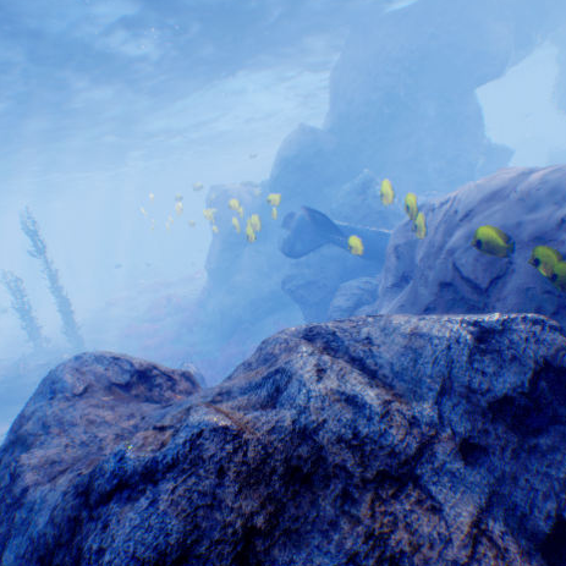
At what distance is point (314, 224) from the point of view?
46.0 ft

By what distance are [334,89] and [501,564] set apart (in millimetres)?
24008

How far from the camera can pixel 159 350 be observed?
69.4 ft

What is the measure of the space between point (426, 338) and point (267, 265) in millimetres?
19381

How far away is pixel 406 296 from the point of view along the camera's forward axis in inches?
273

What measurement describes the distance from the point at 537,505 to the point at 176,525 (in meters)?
2.12

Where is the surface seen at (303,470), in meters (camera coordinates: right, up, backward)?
(0.11, -1.05, -2.16)

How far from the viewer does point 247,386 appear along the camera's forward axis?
2970 mm

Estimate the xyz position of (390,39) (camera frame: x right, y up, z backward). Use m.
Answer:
(5.53, 12.61, -21.26)

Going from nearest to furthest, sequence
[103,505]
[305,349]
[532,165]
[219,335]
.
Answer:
[103,505] < [305,349] < [219,335] < [532,165]

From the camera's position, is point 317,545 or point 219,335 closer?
point 317,545

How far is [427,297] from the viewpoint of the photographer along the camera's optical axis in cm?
631

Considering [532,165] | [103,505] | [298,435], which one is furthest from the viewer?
[532,165]

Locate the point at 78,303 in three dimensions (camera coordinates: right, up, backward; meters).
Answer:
(-21.26, -2.22, -39.42)

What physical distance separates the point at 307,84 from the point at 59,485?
33044 mm

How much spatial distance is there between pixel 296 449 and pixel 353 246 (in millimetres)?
6021

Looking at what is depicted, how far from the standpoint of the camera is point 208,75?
22.9 metres

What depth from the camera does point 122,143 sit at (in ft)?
108

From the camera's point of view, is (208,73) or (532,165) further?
(532,165)

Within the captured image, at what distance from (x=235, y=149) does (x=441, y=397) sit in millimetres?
53338

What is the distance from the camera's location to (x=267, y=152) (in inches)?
2498

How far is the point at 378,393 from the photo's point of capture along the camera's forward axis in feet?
8.86

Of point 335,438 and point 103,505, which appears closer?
point 103,505
